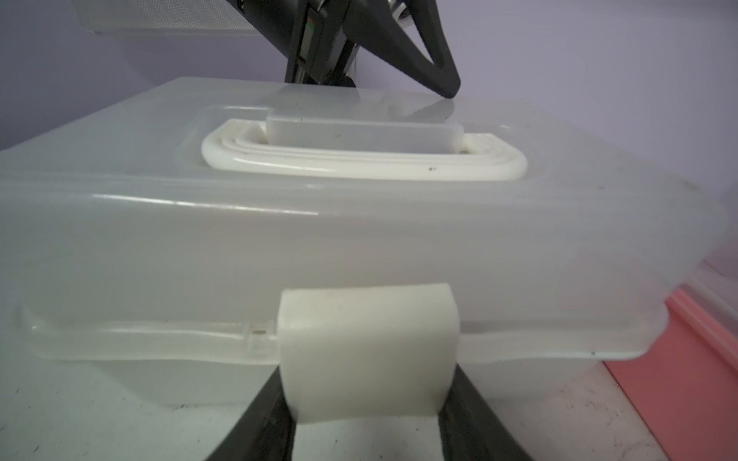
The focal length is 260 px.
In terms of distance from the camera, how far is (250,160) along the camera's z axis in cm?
8.7

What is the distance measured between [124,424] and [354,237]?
0.539 feet

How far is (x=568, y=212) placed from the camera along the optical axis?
8.1cm

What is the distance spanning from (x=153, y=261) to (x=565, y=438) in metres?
0.22

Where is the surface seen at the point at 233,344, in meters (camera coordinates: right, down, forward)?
(-0.046, 0.038, 0.091)

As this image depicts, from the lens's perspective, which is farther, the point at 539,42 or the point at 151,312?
the point at 539,42

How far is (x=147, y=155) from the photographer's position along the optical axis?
0.284ft

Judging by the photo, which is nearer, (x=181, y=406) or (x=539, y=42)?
(x=181, y=406)

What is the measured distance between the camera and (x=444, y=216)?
77 millimetres

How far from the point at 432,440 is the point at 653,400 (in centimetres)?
13.2

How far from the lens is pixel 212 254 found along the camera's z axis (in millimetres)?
77

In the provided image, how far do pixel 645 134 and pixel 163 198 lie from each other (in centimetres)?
51.0

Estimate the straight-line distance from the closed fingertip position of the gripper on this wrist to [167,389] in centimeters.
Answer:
10.7

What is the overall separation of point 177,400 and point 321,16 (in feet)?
0.68

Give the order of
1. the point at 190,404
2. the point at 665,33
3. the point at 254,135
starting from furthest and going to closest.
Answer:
the point at 665,33 > the point at 190,404 > the point at 254,135

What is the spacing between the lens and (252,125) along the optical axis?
0.10 m

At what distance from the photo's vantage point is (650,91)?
1.059 feet

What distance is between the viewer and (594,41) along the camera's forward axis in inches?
13.50

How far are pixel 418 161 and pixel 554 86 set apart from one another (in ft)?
1.42

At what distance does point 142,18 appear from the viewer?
13.87 inches

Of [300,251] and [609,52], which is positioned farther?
[609,52]

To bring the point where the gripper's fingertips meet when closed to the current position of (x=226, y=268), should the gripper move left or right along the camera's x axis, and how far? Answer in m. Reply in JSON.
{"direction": "left", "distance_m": 0.043}

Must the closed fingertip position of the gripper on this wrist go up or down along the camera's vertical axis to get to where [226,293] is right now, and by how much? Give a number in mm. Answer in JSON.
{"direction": "up", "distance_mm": 31}

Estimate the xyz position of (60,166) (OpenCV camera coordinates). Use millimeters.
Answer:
(-88, -16, 75)

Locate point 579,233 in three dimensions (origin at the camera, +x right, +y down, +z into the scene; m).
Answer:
(0.069, 0.002, 0.083)

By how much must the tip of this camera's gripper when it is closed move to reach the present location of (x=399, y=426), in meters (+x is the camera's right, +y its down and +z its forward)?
(0.018, 0.052, 0.048)

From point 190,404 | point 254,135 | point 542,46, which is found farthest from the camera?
point 542,46
